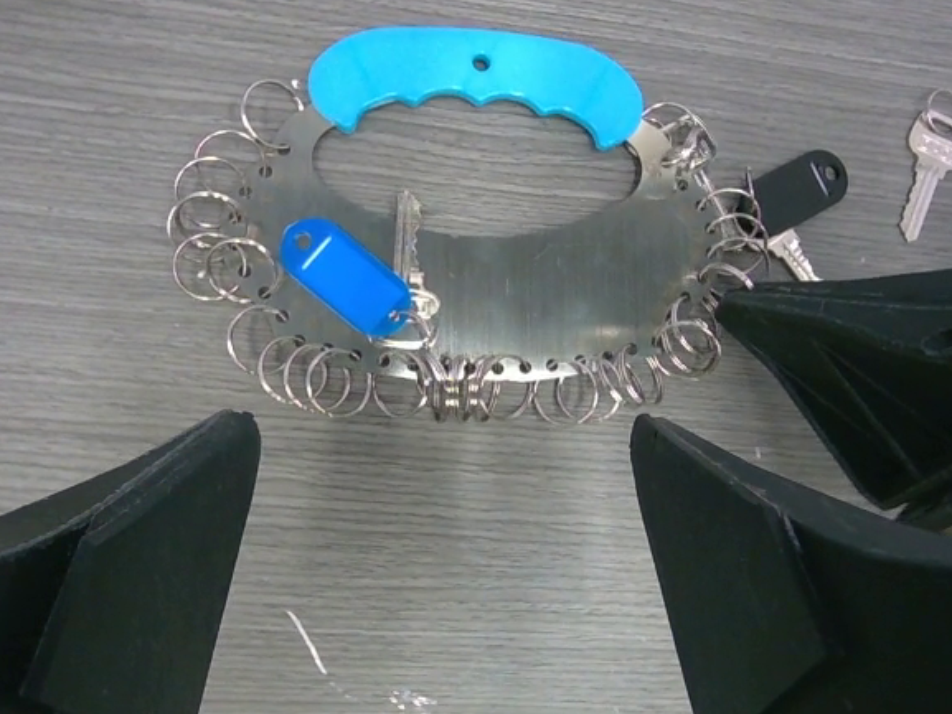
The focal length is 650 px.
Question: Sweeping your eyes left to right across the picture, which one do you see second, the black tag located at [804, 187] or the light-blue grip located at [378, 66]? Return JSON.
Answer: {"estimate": "the black tag"}

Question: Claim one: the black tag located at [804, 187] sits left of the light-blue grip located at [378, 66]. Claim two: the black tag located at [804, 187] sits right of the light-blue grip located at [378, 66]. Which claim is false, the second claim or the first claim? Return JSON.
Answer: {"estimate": "the first claim"}

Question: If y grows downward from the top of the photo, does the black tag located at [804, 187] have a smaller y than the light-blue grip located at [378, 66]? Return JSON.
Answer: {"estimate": "no"}

